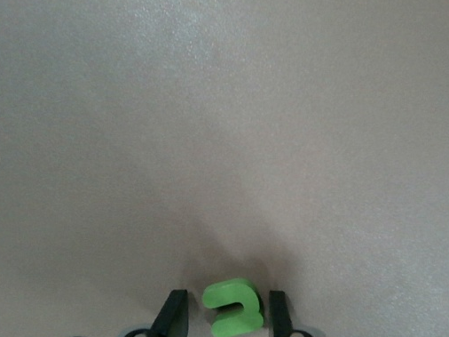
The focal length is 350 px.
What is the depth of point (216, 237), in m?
0.155
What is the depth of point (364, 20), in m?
0.148
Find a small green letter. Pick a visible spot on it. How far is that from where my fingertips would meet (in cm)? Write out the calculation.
Where the fingertips would meet: pixel (227, 322), depth ≈ 16.4 cm
Small green letter: pixel (242, 319), depth ≈ 15.1 cm
Ahead = object depth − fingertip depth = 15.1 − 16.4 = -1.3 cm
Right of the fingertips ≈ 0.8 cm
Down from the fingertips ≈ -0.6 cm
Distance = √(ahead² + right² + down²) = √((-1.3)² + 0.8² + (-0.6)²) = 1.6 cm
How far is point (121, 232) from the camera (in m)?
0.155
